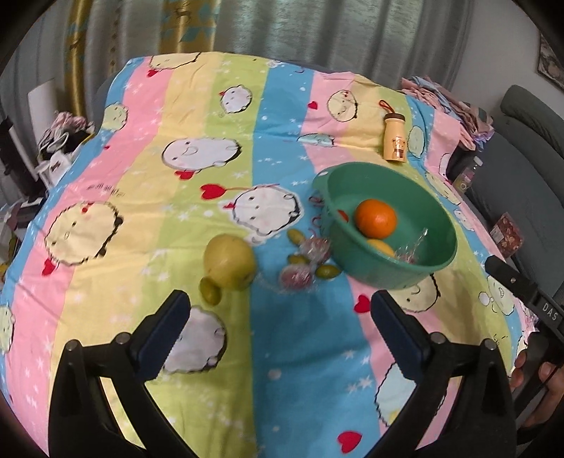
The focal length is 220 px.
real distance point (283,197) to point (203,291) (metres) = 0.198
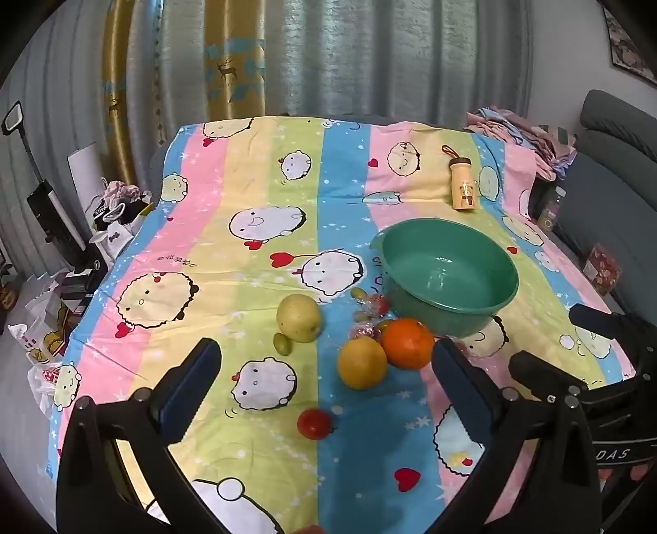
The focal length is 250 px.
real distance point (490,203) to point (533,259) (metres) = 0.265
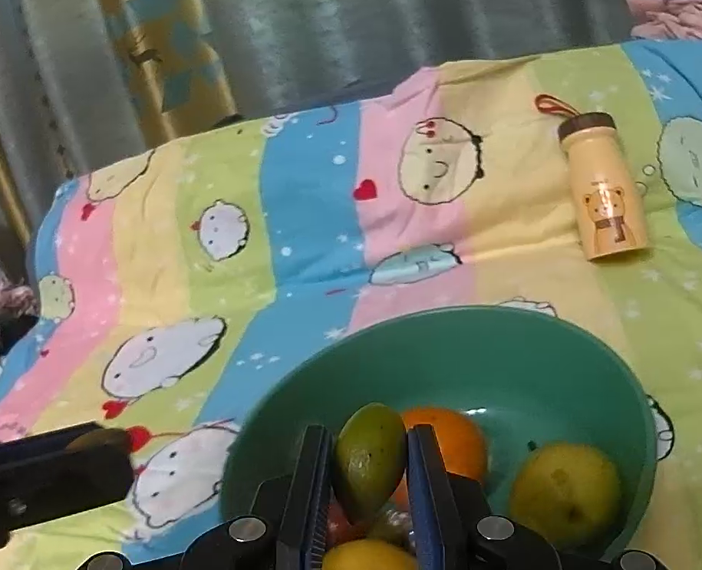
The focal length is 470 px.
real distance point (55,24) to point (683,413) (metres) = 1.307
